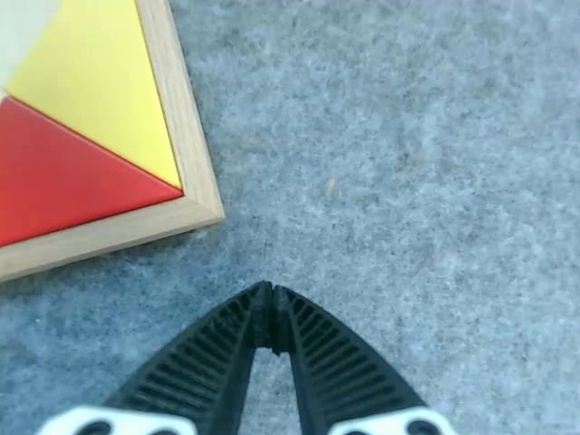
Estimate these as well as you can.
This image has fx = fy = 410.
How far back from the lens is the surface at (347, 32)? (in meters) 0.15 m
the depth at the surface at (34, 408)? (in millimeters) 131 mm
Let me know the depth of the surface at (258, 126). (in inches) 6 in
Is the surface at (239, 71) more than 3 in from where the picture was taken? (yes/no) yes
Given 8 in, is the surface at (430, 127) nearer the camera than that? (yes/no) yes
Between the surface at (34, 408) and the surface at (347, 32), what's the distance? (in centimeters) 17 cm
